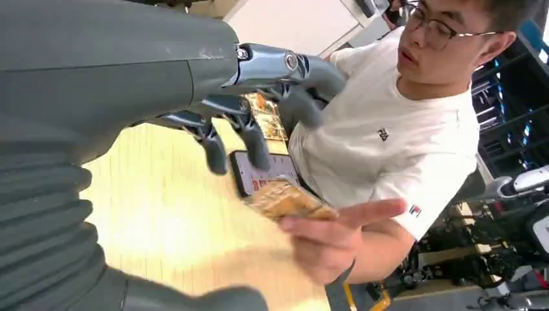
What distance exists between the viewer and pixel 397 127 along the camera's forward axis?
52.2 centimetres

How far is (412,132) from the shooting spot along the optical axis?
505 mm

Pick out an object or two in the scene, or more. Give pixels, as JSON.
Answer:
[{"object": "card", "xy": [285, 200]}]

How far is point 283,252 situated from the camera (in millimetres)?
465

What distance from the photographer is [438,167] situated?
463 millimetres

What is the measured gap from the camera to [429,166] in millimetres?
464

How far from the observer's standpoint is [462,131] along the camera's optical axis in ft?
1.571

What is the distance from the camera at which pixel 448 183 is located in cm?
46.0

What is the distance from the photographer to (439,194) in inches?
17.92

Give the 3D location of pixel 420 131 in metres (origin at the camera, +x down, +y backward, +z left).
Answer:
(-0.045, -0.497, -0.261)
